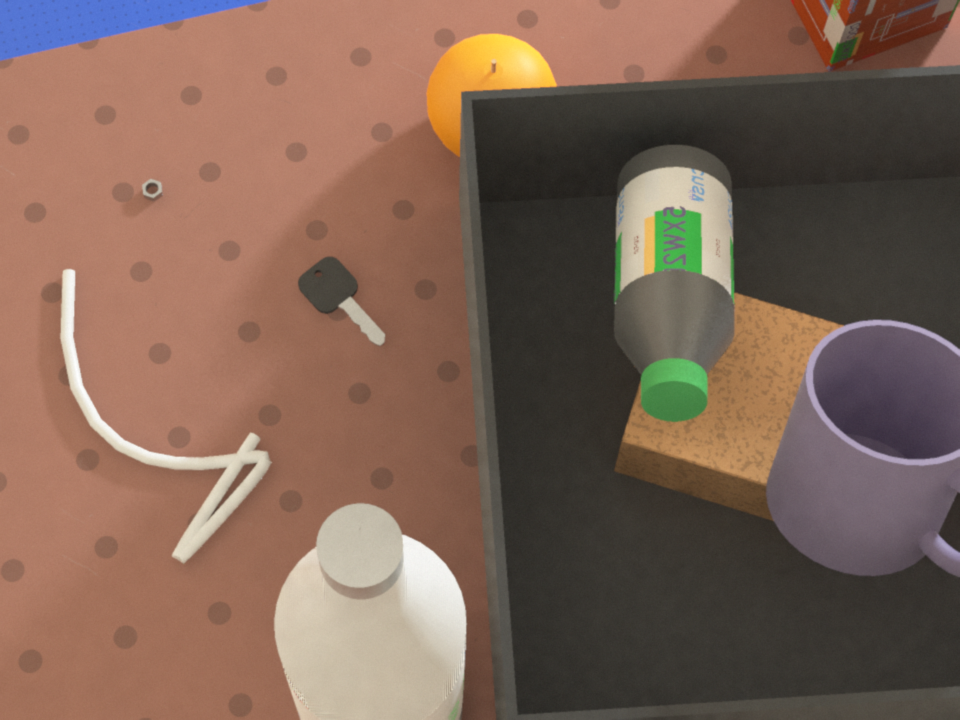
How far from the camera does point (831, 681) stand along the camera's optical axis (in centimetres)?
101.4

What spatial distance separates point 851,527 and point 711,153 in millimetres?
229

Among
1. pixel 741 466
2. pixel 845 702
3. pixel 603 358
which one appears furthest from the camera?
pixel 603 358

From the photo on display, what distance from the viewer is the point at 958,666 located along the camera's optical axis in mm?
1017

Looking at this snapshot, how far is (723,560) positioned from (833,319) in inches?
5.58

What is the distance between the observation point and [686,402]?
0.948 m

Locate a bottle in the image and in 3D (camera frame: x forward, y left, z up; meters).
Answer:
(371, 625), at (0.772, 0.040, -0.097)

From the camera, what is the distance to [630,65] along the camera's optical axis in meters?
1.132

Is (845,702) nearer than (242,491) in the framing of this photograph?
Yes

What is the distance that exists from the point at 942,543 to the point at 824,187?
9.58 inches

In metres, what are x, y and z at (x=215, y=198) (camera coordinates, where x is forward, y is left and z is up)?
(1.100, 0.138, 0.084)

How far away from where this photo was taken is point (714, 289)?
3.153 feet

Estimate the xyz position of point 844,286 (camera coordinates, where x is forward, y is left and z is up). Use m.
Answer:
(1.086, -0.188, 0.038)

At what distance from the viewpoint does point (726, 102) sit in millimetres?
1009

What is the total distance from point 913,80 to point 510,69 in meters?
0.200

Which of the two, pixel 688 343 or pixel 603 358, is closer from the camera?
pixel 688 343

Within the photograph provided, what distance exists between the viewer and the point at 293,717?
100.6 cm

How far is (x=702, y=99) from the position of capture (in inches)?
39.55
